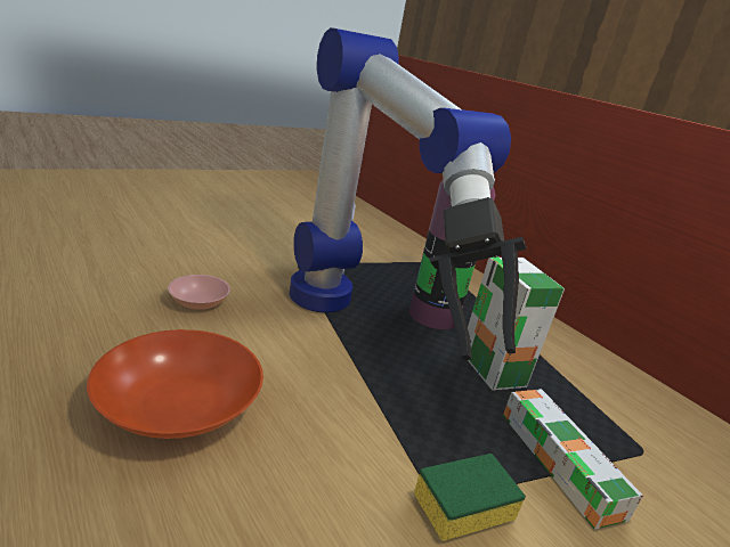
Question: how far is it the bowl at (199, 291) to the sponge at (468, 496)
Tell me briefly.
Answer: approx 0.530 m

Question: So which is further, pixel (489, 509) or the bowl at (199, 291)? Tell me briefly.
Answer: It would be the bowl at (199, 291).

Question: I need to know which of pixel (164, 375) and pixel (715, 270) is farther from the camera. Tell me briefly.
Answer: Pixel (715, 270), I'd say.

